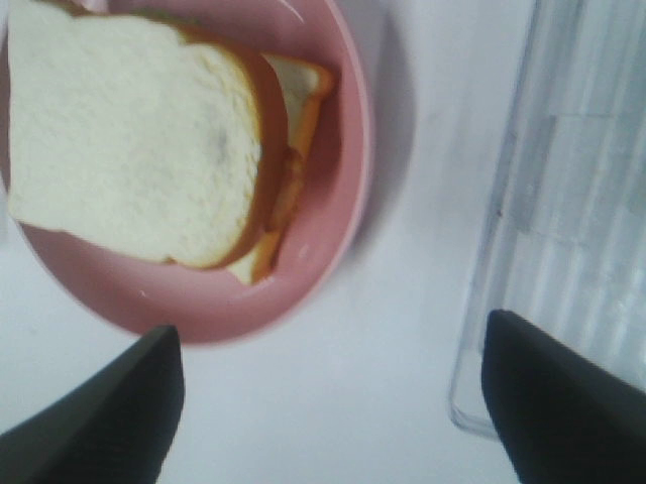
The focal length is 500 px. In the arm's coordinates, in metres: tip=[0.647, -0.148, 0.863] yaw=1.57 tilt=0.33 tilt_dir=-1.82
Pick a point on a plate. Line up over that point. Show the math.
Plate: at (137, 294)
Where the gripper would land: (402, 219)
Gap right in the image: about -0.141 m
Gap up in the image: about -0.054 m
Image right, in the arm's axes = (cos(yaw), sin(yaw)) = (cos(1.57), sin(1.57)) = (0.001, 1.000)
Image up, in the arm's axes = (-sin(yaw), cos(yaw)) = (-1.000, 0.001)
Move = gap right * image right + gap up * image up = -0.141 * (0.001, 1.000) + (-0.054) * (-1.000, 0.001) = (0.054, -0.141) m
New position = tip + move = (0.647, -0.148) + (0.054, -0.141) = (0.701, -0.289) m
Length of the move = sqrt(0.054^2 + (-0.141)^2) = 0.151 m
Lined up before the move (within 0.02 m)? 0.151 >= 0.02, so no
